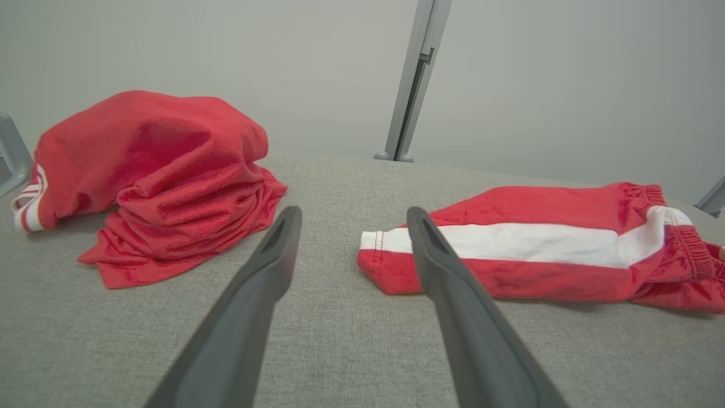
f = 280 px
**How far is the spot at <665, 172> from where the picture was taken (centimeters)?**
Approximately 80.8cm.

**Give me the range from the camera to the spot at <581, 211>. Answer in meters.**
About 0.238m.

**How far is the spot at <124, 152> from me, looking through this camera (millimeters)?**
Estimated at 186mm.

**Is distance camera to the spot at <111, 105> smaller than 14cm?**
no

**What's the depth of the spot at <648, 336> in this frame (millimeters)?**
I'd estimate 219mm.

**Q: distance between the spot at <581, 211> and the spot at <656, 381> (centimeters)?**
13.5cm or so.

